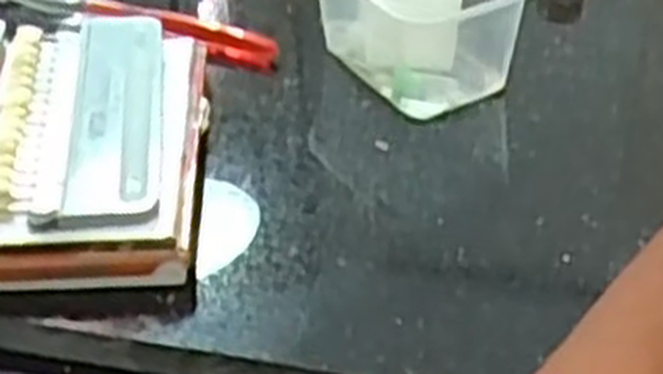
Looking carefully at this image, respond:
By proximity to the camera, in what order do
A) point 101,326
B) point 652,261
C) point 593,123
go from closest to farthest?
point 652,261
point 101,326
point 593,123

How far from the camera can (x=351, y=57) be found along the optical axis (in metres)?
0.572

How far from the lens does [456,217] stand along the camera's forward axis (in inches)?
18.87

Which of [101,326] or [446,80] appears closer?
[101,326]

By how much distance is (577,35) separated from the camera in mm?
595

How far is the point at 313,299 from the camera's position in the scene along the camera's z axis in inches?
17.39

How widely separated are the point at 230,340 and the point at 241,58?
0.662 feet

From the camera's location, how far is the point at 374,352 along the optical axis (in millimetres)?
420

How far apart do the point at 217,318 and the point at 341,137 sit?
12.6cm

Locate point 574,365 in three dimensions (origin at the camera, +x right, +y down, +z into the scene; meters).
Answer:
(0.071, 0.052, 0.336)

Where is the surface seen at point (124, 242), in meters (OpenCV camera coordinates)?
(-0.078, 0.021, 0.441)

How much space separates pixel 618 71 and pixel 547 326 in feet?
0.634

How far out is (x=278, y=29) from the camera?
606mm

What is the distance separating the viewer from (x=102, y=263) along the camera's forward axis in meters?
0.441

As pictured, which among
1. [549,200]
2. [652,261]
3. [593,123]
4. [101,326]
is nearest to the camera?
[652,261]

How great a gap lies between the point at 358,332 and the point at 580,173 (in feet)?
0.456

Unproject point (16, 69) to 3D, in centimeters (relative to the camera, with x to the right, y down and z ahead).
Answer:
(-14.1, -5.3, 52.2)

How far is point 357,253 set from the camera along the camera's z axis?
1.519ft

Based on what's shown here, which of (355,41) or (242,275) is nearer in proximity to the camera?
(242,275)

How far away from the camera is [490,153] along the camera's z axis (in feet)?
1.686

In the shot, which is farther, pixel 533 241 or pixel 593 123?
pixel 593 123

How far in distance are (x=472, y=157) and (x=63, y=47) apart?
0.649ft

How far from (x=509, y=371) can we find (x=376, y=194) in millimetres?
110
